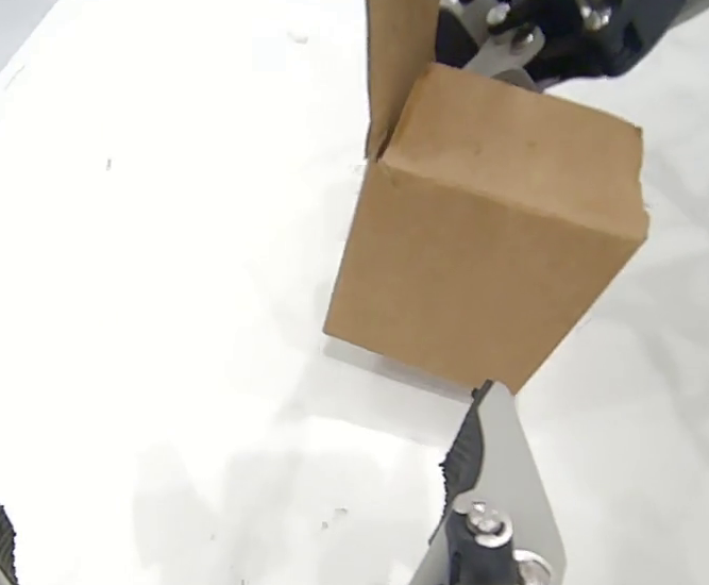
Need depth of the spot at 416,235 from the camera. I need it in meters. Round it. Reply in plain English.
The depth is 0.18 m.
What's the distance from my viewpoint to the spot at 634,480? I need it in meters. Round it. Reply in plain English.
Around 0.22 m.
How far into the scene is the spot at 247,514, counting from the camera? I need it in meters. Round it. Reply in plain English.
That's 0.21 m.
Which sits further from the lens, the spot at 39,456 or the spot at 202,287? Reply in plain English.
That's the spot at 202,287.
Taking 0.3 m as the threshold, is the spot at 707,518 beyond it from the camera?
no
If I'm looking through this camera, how far away is the spot at 377,457? I need it in meters. Round it. Reply in plain English.
Approximately 0.22 m.
